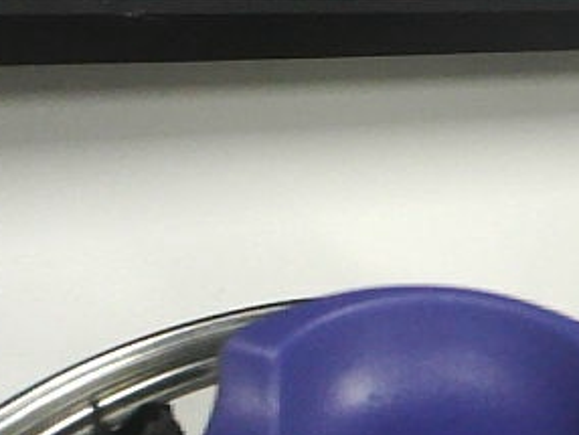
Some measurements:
In the real scene, the surface at [490, 96] and the surface at [201, 110] are separated by 133 millimeters, point to point.
The distance between the lens and the surface at [381, 235] is 447 millimeters.
Between the surface at [254, 413] and the surface at [120, 326], the object deeper in the scene is the surface at [120, 326].
The distance between the lens and the surface at [201, 110] is 402 millimeters.
